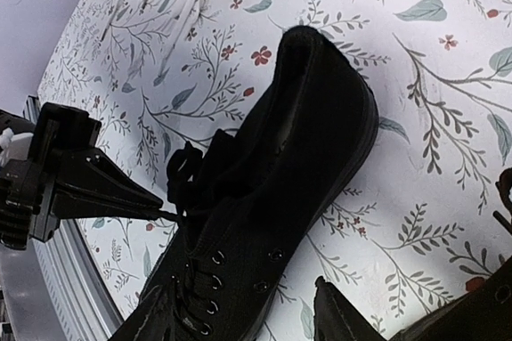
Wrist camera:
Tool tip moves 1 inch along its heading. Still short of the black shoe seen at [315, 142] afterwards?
yes

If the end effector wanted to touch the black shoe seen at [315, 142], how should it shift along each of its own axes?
Move 1.3 inches to the right, 1.3 inches up and 2.2 inches forward.

